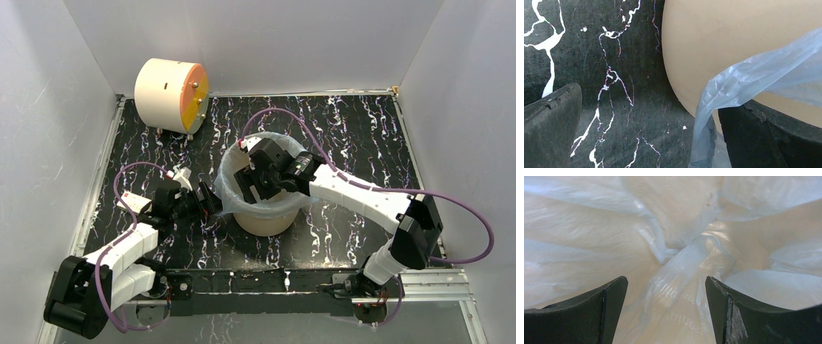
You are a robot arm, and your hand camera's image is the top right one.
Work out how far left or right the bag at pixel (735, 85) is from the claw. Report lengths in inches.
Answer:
right 1.7
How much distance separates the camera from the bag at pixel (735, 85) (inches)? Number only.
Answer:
4.9
